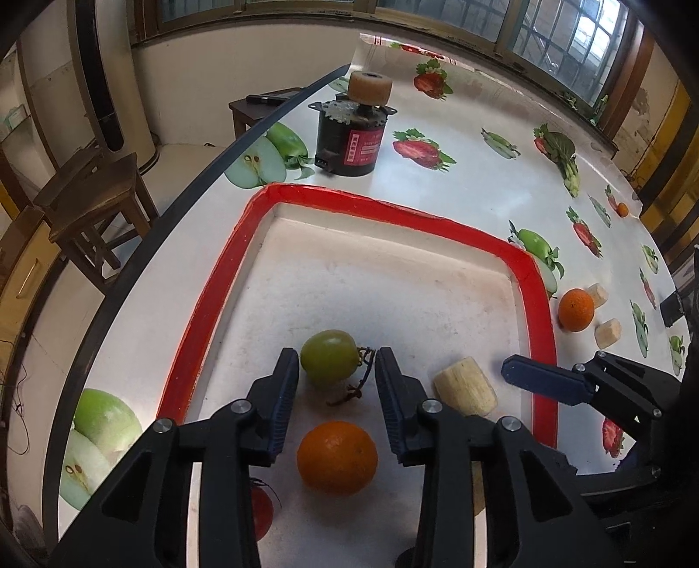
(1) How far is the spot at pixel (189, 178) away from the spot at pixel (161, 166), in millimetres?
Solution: Approx. 334 mm.
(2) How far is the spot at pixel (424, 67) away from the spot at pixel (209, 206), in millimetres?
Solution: Approx. 462 mm.
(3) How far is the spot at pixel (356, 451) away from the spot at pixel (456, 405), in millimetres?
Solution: Approx. 57 mm.
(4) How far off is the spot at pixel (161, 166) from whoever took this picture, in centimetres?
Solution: Approx. 137.6 cm.
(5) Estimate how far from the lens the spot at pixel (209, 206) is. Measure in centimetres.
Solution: Approx. 16.5 cm.
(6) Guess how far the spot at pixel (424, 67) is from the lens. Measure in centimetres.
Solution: Approx. 34.9 cm.
